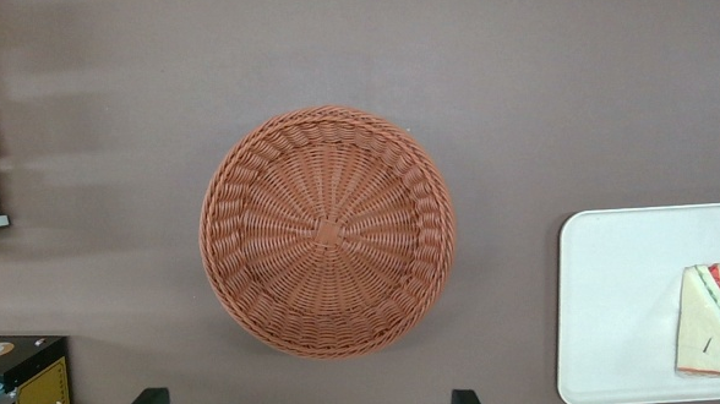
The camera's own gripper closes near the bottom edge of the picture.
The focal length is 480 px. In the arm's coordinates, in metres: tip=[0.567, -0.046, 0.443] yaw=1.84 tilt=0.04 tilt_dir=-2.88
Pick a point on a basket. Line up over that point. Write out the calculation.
Basket: pixel (326, 231)
Going straight down, the gripper lands at: (338, 242)
Error right in the image ~ -0.014 m
Error up in the image ~ 0.013 m
Image right, in the arm's axes = (cos(yaw), sin(yaw)) = (cos(1.84), sin(1.84)) = (-0.266, 0.964)
Image up, in the arm's axes = (-sin(yaw), cos(yaw)) = (-0.964, -0.266)
Move = error right * image right + error up * image up = -0.014 * (-0.266, 0.964) + 0.013 * (-0.964, -0.266) = (-0.009, -0.017) m
Goal = tip + move = (0.567, -0.046) + (-0.009, -0.017) = (0.558, -0.063) m
Length of the move = sqrt((-0.009)**2 + (-0.017)**2) = 0.019 m
Lined up to begin with (within 0.02 m)? 0.019 < 0.02, so yes
